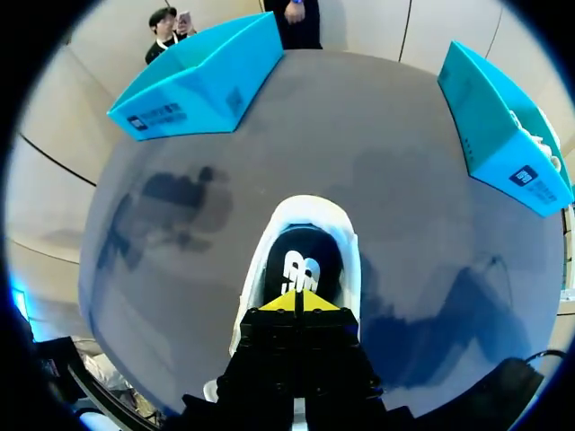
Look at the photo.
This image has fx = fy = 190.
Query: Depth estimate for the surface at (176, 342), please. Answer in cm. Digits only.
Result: 20.5
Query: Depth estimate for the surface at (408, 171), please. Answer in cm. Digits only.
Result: 23.1
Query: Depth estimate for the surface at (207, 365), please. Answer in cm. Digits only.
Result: 19.2
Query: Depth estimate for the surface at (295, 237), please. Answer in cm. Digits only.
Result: 12.7
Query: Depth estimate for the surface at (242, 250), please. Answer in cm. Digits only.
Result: 23.1
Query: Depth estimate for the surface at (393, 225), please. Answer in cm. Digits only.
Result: 21.6
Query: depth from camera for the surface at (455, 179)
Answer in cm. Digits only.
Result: 21.8
